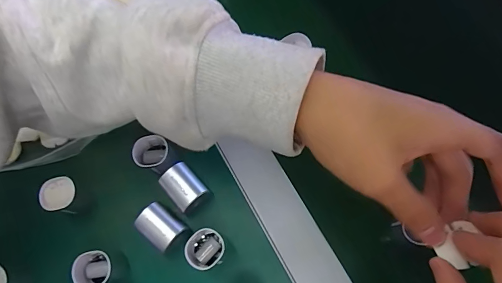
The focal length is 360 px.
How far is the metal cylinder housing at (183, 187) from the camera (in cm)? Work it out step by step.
Edges: (167, 169), (198, 204)
Physical size: about 4.1 cm
Size in pixels = sqrt((198 - 167)^2 + (204 - 169)^2) = 47 px
Depth = focal length * physical size / size in pixels = 360 * 4.1 / 47 = 31.4 cm
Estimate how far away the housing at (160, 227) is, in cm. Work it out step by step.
Edges: (142, 210), (174, 240)
Physical size: about 3.8 cm
Size in pixels = sqrt((174 - 142)^2 + (240 - 210)^2) = 44 px
Depth = focal length * physical size / size in pixels = 360 * 3.8 / 44 = 31.1 cm
